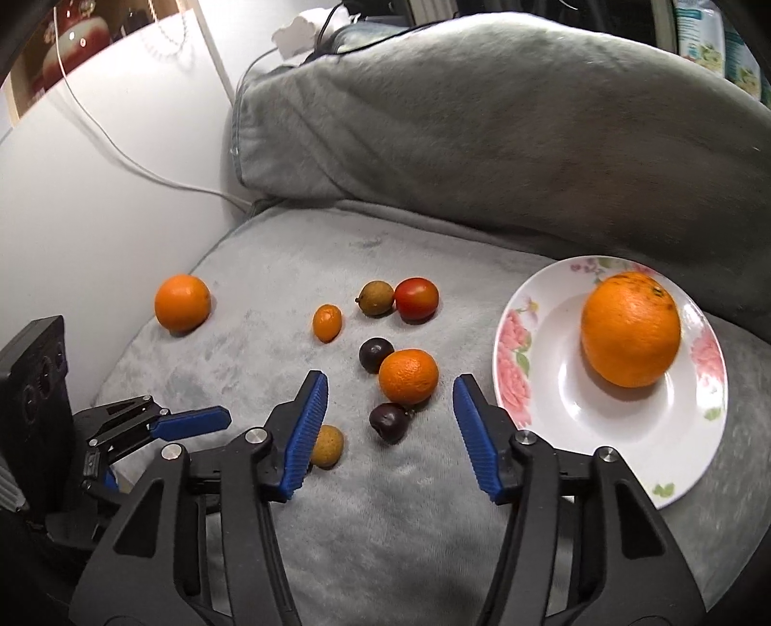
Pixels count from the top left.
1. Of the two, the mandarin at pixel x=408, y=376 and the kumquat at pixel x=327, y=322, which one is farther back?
the kumquat
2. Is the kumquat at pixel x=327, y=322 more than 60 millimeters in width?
no
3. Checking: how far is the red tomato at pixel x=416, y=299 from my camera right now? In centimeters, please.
about 21.2 centimeters
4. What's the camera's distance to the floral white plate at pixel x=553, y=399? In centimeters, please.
about 15.3 centimeters
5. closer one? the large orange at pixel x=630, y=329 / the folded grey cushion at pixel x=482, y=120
the large orange
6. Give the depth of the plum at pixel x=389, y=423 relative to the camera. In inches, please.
about 6.4 inches
